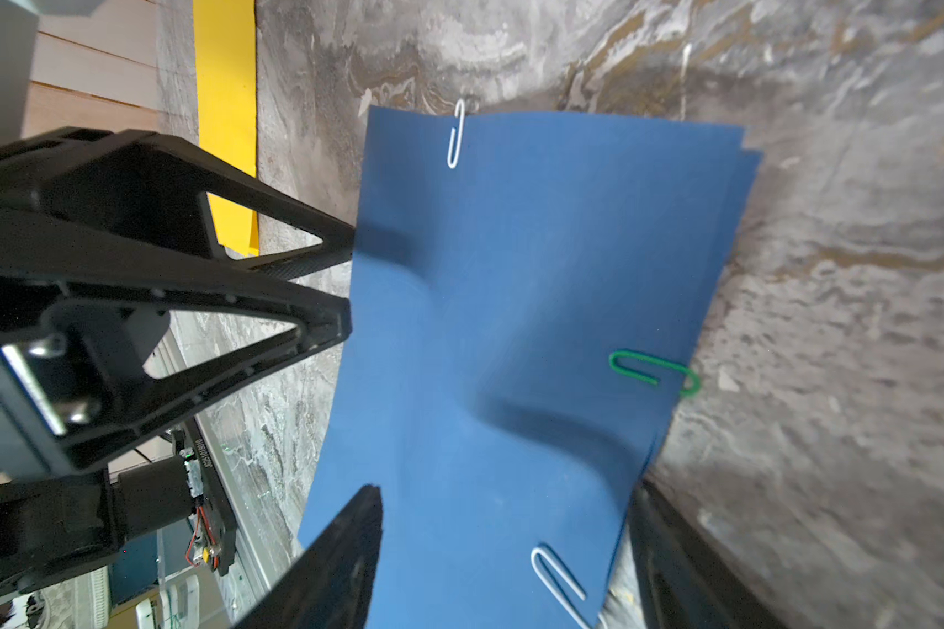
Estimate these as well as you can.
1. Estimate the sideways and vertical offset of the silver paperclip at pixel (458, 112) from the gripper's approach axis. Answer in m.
Go 0.019 m left and 0.083 m up.
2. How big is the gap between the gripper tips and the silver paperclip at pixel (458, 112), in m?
My estimate: 0.117 m.
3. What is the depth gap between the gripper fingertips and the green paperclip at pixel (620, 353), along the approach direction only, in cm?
1.6 cm more.
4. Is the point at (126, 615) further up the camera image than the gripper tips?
No.
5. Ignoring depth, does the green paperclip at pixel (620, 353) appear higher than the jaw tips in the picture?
Yes.
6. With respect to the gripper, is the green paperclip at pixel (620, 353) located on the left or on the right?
Should be right.
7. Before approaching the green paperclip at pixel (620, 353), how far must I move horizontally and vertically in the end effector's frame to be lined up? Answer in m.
Move the gripper 0.028 m right and 0.033 m up.
